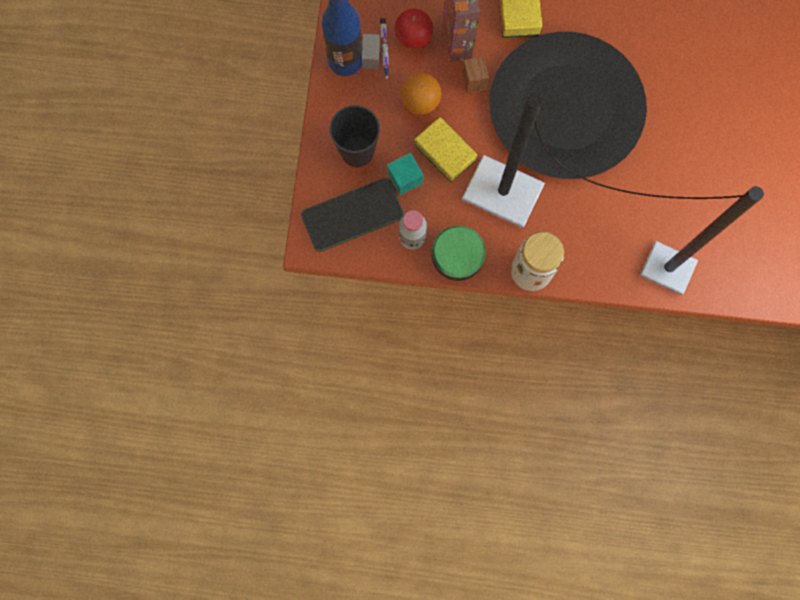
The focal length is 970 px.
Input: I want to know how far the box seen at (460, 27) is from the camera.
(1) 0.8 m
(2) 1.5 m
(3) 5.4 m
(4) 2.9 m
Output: 2
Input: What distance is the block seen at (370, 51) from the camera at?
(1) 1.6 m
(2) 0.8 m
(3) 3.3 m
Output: 1
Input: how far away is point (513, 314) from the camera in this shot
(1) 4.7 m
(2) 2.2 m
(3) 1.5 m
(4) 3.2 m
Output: 2
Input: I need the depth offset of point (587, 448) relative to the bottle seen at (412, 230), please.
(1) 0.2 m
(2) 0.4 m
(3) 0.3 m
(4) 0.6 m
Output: 4
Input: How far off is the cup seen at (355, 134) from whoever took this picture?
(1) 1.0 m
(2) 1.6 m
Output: 2
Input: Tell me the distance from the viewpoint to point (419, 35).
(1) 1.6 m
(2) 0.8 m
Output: 1
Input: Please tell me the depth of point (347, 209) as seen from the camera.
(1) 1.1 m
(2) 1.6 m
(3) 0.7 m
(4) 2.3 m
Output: 2
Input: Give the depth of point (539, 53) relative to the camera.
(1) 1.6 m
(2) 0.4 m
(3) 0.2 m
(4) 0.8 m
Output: 1
